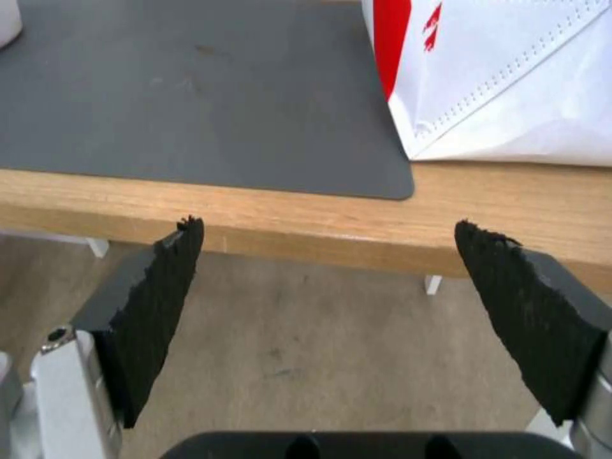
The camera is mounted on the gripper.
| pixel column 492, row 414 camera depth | 38.9 inches |
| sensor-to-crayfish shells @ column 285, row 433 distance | not in view |
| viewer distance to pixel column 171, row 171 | 10.4 inches |
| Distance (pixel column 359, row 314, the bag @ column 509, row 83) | 39.1 inches |
